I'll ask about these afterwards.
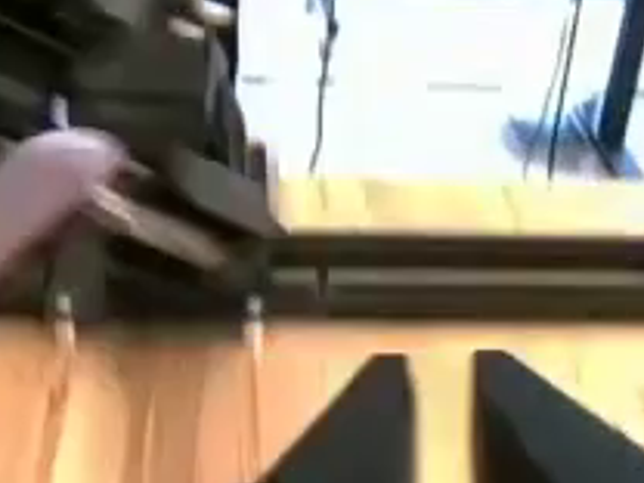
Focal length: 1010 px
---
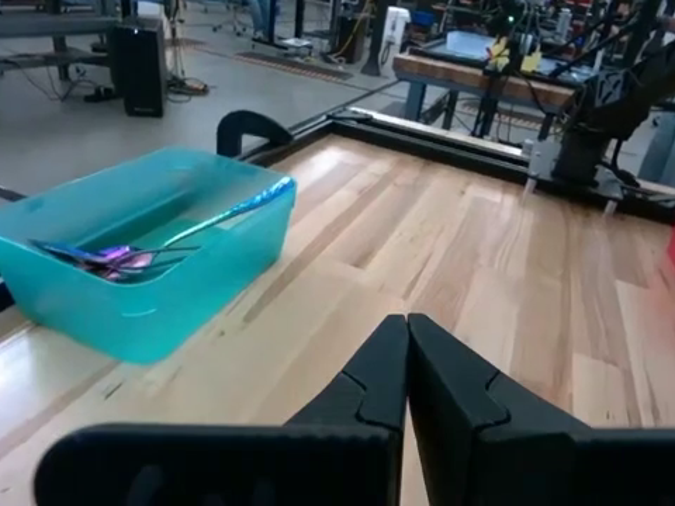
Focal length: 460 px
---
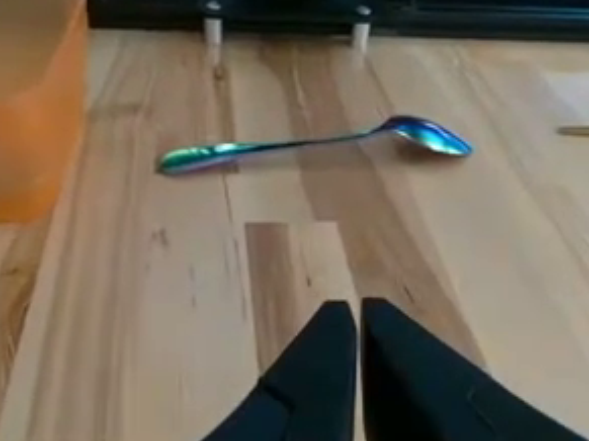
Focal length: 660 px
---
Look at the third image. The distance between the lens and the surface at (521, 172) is 36 centimetres.
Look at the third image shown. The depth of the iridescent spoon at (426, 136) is 37 centimetres.
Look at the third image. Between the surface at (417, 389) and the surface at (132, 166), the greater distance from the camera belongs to the surface at (132, 166).
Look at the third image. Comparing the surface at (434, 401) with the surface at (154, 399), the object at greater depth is the surface at (154, 399).
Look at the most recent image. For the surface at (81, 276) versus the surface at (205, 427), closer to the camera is the surface at (205, 427).
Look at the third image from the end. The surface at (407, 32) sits 329 centimetres from the camera.
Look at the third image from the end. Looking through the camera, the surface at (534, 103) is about 289 centimetres away.
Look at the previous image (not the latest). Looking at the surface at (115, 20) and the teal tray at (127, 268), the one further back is the surface at (115, 20).
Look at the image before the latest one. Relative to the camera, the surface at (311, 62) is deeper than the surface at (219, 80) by 101 centimetres.
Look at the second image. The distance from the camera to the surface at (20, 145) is 274 centimetres.
